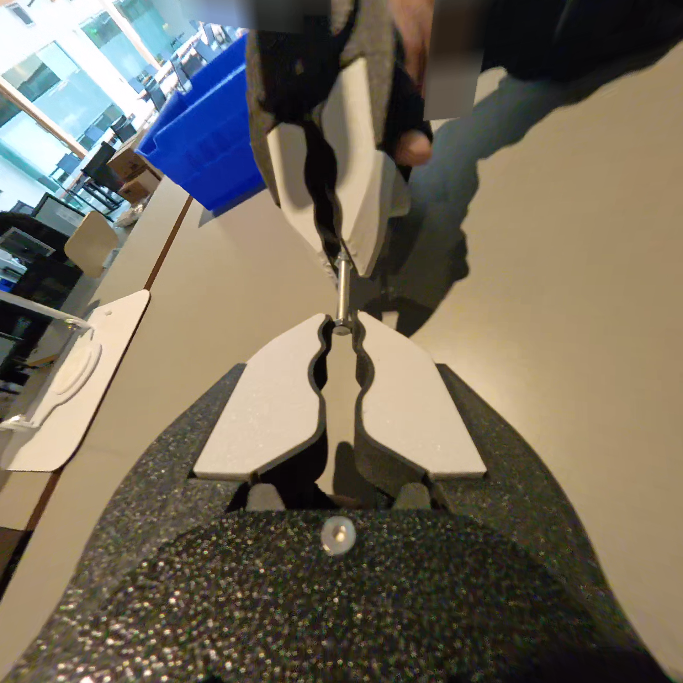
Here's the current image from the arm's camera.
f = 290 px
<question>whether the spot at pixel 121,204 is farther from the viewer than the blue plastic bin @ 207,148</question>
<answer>Yes.</answer>
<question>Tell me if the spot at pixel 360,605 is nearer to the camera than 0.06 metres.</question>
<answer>Yes.</answer>
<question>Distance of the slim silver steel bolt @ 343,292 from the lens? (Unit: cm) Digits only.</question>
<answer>14.0</answer>
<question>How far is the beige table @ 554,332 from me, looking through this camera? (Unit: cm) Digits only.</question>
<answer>14.5</answer>
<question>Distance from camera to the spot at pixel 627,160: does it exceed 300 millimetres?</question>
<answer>No.</answer>
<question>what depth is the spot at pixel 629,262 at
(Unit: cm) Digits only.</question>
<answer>14.5</answer>
